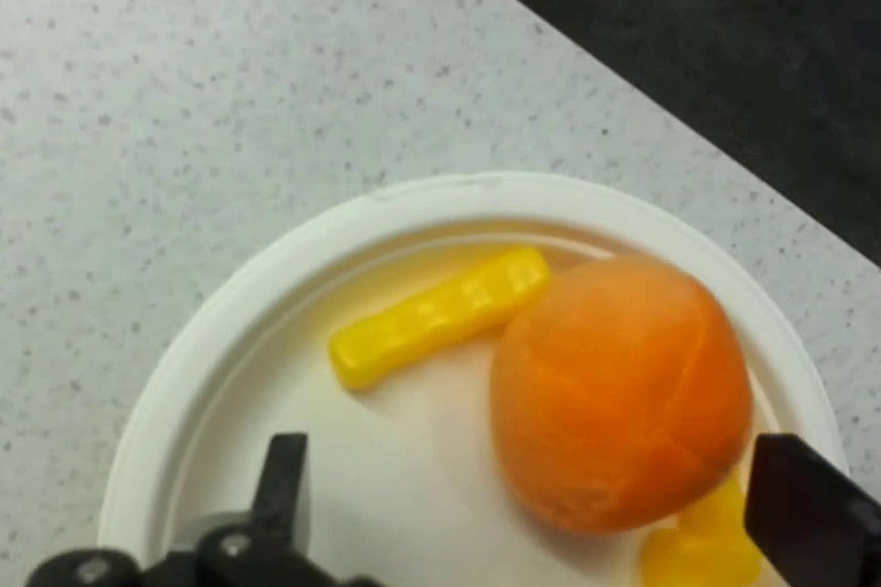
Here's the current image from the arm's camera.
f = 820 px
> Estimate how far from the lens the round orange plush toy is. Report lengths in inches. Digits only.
5.9
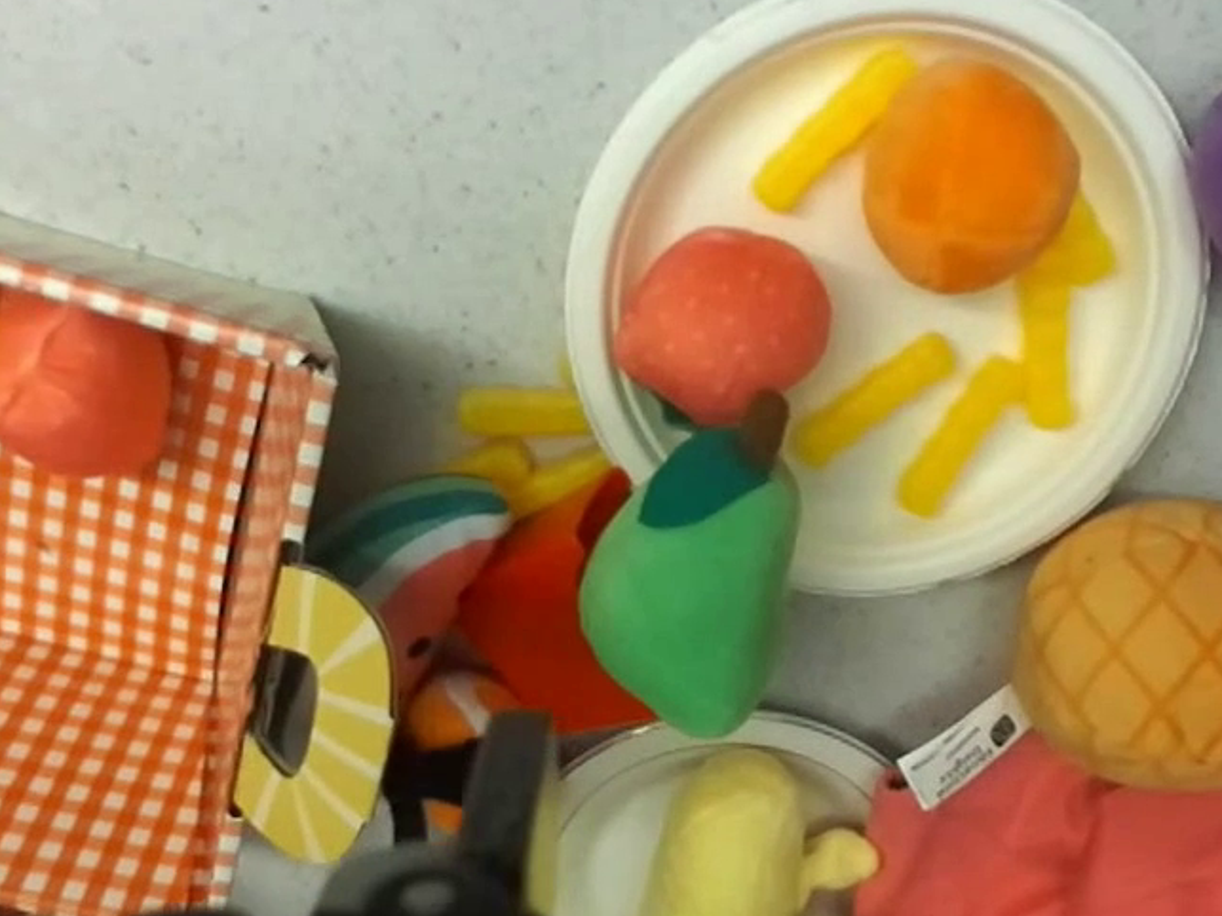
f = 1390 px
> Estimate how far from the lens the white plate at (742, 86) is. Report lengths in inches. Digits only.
14.4
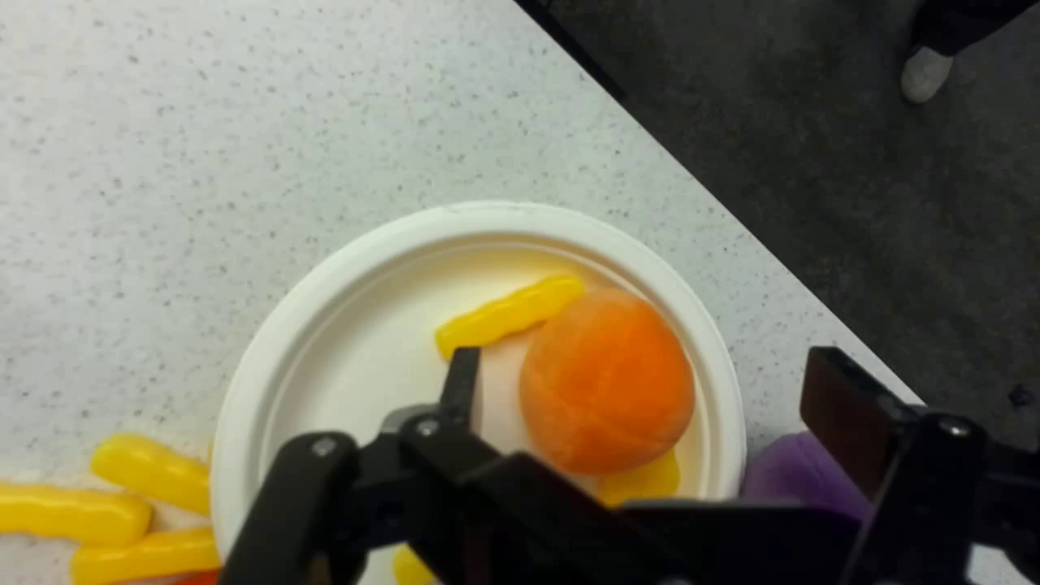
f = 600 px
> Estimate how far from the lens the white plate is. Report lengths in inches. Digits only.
7.4
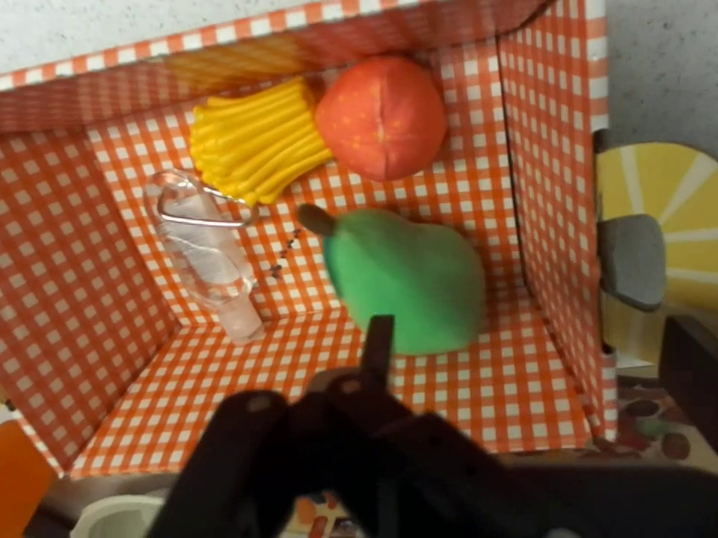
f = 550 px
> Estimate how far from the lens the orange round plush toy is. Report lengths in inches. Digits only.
8.3
